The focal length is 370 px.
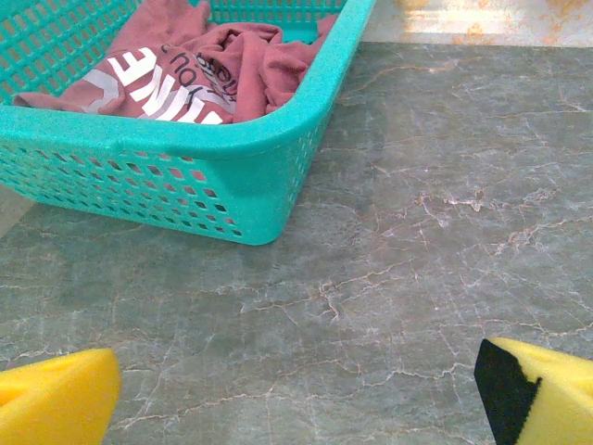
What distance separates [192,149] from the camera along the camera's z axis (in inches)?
4.44

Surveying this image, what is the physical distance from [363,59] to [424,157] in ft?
0.49

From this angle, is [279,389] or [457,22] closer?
[279,389]

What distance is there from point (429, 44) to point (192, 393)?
1.211ft

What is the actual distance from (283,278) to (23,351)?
0.460ft

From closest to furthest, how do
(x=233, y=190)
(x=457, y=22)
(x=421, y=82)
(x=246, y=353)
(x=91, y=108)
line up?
(x=233, y=190), (x=246, y=353), (x=91, y=108), (x=421, y=82), (x=457, y=22)

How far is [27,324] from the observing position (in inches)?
7.81

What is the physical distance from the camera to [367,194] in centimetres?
23.4

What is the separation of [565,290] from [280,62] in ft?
0.70

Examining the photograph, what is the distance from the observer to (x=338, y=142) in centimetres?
27.2

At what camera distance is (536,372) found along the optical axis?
72 mm

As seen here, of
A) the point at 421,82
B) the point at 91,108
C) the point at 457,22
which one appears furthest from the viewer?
the point at 457,22

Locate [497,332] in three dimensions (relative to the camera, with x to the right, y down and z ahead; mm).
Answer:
(96, 51, 169)

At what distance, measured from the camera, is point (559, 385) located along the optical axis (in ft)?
0.22

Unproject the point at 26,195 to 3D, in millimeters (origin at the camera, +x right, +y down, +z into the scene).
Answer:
(-185, -20, 251)

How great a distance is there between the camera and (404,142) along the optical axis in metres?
0.26

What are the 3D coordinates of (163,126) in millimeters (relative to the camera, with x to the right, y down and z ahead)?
(-42, -32, 118)

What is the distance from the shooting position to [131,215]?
8.92 inches

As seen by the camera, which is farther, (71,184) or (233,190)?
(71,184)

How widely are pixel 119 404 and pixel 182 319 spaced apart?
0.05 metres

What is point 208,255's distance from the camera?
0.707 feet

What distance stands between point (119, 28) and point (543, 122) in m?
0.36

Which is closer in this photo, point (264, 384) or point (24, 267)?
point (264, 384)
